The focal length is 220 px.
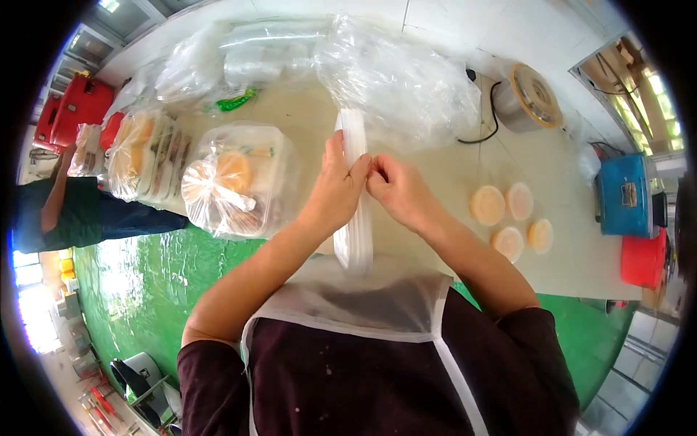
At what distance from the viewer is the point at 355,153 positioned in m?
0.264

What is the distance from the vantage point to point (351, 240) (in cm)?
26.5

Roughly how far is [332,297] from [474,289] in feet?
0.610

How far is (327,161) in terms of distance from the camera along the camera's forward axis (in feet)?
0.802

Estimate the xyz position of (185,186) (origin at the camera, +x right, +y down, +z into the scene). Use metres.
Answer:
(-0.368, -0.089, 0.378)

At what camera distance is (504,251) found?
447mm

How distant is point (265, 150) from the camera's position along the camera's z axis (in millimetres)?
395

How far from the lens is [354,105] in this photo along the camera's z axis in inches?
14.33

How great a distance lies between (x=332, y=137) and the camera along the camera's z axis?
0.255 m

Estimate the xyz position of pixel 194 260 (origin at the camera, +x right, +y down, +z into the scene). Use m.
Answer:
(-1.232, 0.252, 1.388)

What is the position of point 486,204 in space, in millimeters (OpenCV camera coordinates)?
(305, -52, 449)

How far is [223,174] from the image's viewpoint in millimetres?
364

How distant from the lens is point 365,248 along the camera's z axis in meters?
0.269
